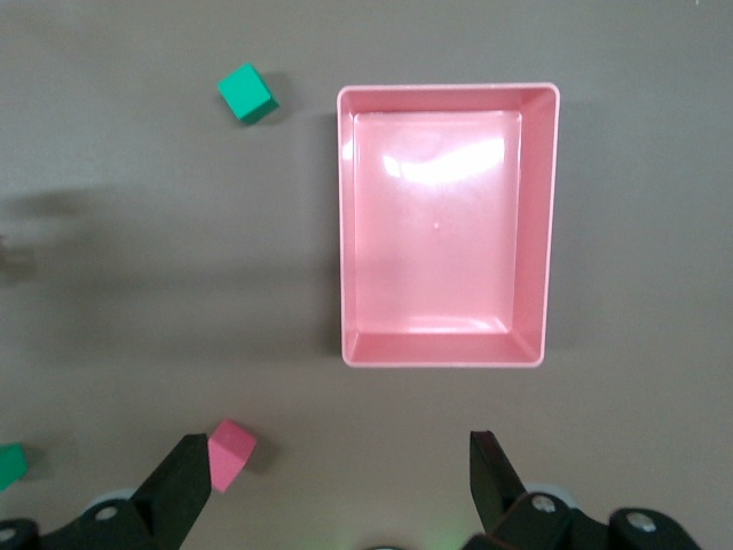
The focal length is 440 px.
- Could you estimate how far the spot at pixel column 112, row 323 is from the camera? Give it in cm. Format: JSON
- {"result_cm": 64.3}
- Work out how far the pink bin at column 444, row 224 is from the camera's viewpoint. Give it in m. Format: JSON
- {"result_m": 0.596}
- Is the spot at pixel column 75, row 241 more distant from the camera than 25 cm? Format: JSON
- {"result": true}
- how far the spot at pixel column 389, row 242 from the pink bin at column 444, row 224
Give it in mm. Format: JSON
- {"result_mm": 78}
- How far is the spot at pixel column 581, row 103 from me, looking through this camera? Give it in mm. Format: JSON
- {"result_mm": 560}
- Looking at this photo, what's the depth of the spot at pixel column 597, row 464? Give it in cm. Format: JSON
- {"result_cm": 65.2}
